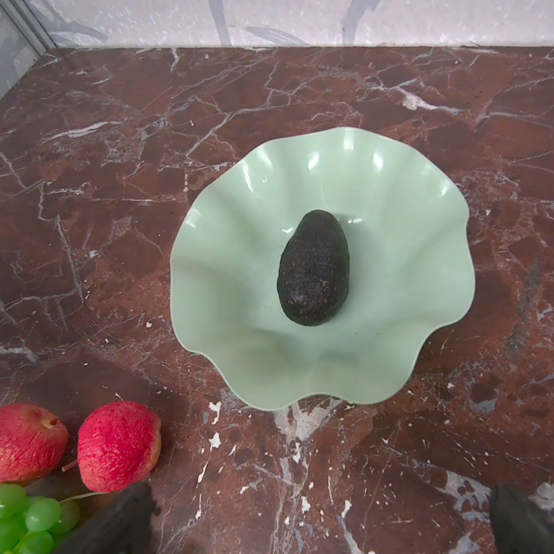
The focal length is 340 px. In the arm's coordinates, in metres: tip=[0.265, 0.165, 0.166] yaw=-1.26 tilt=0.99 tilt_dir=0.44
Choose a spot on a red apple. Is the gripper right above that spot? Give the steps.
Red apple: pixel (18, 443)
Going straight down, the gripper lands at: (357, 502)
Offset right in the picture: about -0.231 m
Offset up in the picture: about 0.034 m
Picture right, in the arm's axes = (cos(yaw), sin(yaw)) = (cos(-1.26), sin(-1.26)) = (0.306, -0.952)
Picture up, in the arm's axes = (-sin(yaw), cos(yaw)) = (0.952, 0.306)
Move = offset right * picture right + offset up * picture up = -0.231 * (0.306, -0.952) + 0.034 * (0.952, 0.306) = (-0.038, 0.230) m
Goal = tip + move = (0.265, 0.165) + (-0.038, 0.230) = (0.227, 0.395) m
Distance to move = sqrt((-0.038)^2 + 0.230^2) = 0.233 m
Lined up (within 0.02 m)? 0.233 >= 0.02, so no
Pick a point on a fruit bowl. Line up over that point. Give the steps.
Fruit bowl: pixel (350, 172)
Going straight down, the gripper lands at: (357, 502)
Offset right in the picture: about 0.012 m (as if seen from straight overhead; perspective puts the point's pixel left of the landing spot)
Offset up in the picture: about 0.241 m
Picture right, in the arm's axes = (cos(yaw), sin(yaw)) = (cos(-1.26), sin(-1.26)) = (0.306, -0.952)
Picture up, in the arm's axes = (-sin(yaw), cos(yaw)) = (0.952, 0.306)
Move = offset right * picture right + offset up * picture up = 0.012 * (0.306, -0.952) + 0.241 * (0.952, 0.306) = (0.233, 0.062) m
Goal = tip + move = (0.265, 0.165) + (0.233, 0.062) = (0.498, 0.227) m
Distance to move = sqrt(0.233^2 + 0.062^2) = 0.241 m
Lined up already (within 0.02 m)? 0.241 >= 0.02, so no
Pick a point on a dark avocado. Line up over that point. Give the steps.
Dark avocado: pixel (313, 269)
Going straight down, the gripper lands at: (357, 502)
Offset right in the picture: about -0.019 m
Offset up in the picture: about 0.140 m
Picture right, in the arm's axes = (cos(yaw), sin(yaw)) = (cos(-1.26), sin(-1.26)) = (0.306, -0.952)
Picture up, in the arm's axes = (-sin(yaw), cos(yaw)) = (0.952, 0.306)
Move = offset right * picture right + offset up * picture up = -0.019 * (0.306, -0.952) + 0.140 * (0.952, 0.306) = (0.127, 0.061) m
Goal = tip + move = (0.265, 0.165) + (0.127, 0.061) = (0.392, 0.226) m
Distance to move = sqrt(0.127^2 + 0.061^2) = 0.141 m
Lined up already (within 0.02 m)? 0.141 >= 0.02, so no
